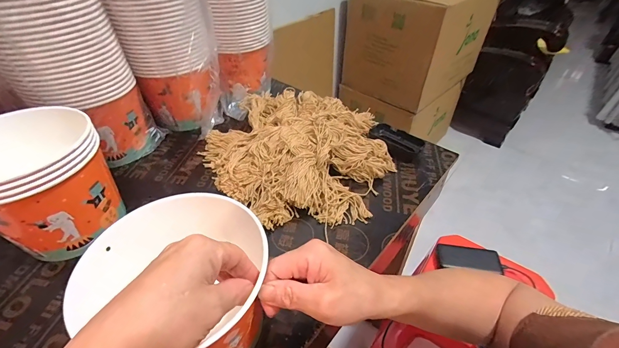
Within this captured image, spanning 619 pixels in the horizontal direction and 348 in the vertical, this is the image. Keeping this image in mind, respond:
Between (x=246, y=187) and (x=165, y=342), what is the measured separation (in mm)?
333

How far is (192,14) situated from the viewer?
0.51 meters

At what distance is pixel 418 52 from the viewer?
3.970ft

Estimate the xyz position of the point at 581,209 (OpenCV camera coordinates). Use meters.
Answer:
(1.431, 0.189, 1.535)

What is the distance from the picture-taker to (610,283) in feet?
4.10

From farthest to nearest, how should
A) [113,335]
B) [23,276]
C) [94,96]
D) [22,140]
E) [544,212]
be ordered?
1. [544,212]
2. [94,96]
3. [23,276]
4. [22,140]
5. [113,335]

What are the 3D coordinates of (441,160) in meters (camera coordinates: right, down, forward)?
(0.259, -0.027, 0.574)

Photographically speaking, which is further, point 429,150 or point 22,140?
point 429,150

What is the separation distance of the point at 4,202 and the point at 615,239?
2.10m

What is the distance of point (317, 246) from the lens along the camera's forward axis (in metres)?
0.26

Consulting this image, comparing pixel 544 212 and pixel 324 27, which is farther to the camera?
pixel 544 212

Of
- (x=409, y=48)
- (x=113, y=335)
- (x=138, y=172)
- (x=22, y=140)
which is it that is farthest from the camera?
(x=409, y=48)

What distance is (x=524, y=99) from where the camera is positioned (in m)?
2.18

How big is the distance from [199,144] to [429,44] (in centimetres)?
102.0

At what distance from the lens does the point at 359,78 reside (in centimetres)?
145.0

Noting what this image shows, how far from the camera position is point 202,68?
55.5 cm

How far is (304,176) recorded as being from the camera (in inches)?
18.80

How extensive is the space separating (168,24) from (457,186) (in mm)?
1579

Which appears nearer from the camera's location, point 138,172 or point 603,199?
point 138,172

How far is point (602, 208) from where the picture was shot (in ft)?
5.13

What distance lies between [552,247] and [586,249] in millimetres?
141

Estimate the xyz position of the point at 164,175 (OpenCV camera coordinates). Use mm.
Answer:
(-271, 2, 547)

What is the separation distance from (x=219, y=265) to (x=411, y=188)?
392mm
